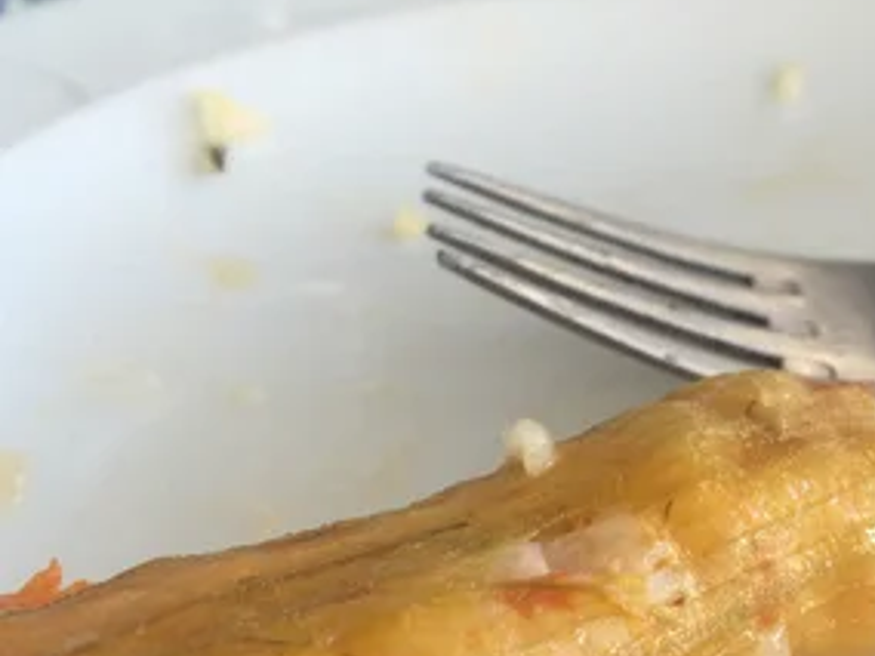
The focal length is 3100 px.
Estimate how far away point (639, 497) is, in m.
0.270
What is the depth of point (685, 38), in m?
0.335
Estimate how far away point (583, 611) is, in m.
0.261
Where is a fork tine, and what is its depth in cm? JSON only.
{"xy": [636, 306], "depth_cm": 30.4}
